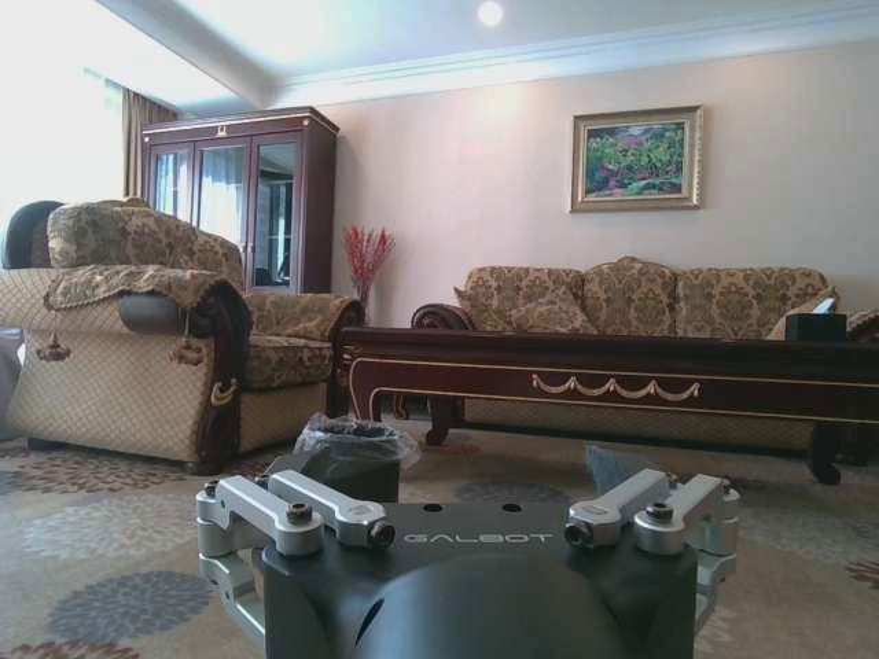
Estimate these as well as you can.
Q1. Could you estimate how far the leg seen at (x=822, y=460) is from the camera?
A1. It's about 1.89 metres away.

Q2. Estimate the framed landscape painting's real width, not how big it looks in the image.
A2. I'd say 0.76 metres.

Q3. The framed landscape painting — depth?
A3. The camera is 3.38 metres from the framed landscape painting.

